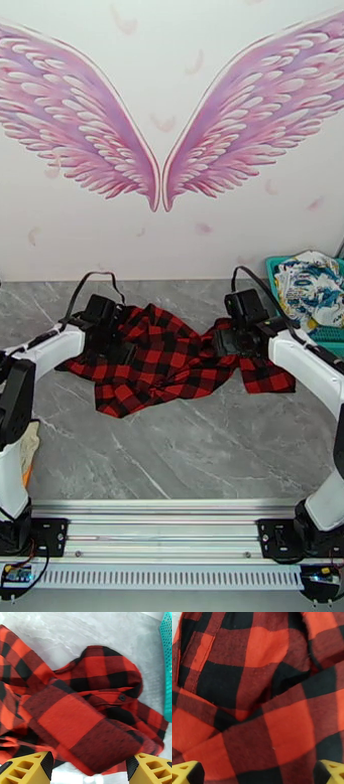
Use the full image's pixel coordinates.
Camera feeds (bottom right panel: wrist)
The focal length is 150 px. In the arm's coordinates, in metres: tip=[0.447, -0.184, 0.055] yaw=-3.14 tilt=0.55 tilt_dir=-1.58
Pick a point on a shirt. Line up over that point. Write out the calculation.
Shirt: pixel (280, 702)
Where the gripper would land: (261, 756)
Error right in the picture ≈ 0.016 m
Error up in the picture ≈ 0.046 m
Picture right, in the arm's axes = (cos(yaw), sin(yaw)) = (cos(-3.14), sin(-3.14)) = (-1.000, -0.002)
Picture up, in the arm's axes = (-sin(yaw), cos(yaw)) = (0.002, -1.000)
Move = error right × picture right + error up × picture up = 0.016 × (-1.000, -0.002) + 0.046 × (0.002, -1.000) = (-0.016, -0.046) m
Target = tip + move = (0.447, -0.184) + (-0.016, -0.046) = (0.431, -0.230) m
Distance to move = √((-0.016)² + (-0.046)²) = 0.049 m
Lined up already (within 0.02 m)? 0.049 ≥ 0.02, so no
